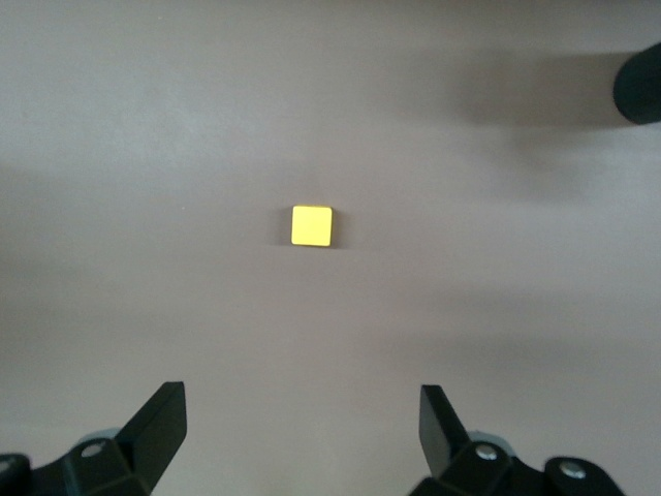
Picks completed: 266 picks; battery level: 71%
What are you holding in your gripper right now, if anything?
Nothing, it's empty.
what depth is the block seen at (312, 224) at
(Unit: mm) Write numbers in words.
five hundred fourteen millimetres
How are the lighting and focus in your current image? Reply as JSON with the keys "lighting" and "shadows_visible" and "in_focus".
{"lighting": "soft and somewhat dim", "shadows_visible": true, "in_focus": true}
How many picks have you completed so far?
I have completed 266 picks.
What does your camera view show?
A small yellow block sits on a plain grey surface between two open black gripper fingers, with part of a dark rounded object at the upper right edge.
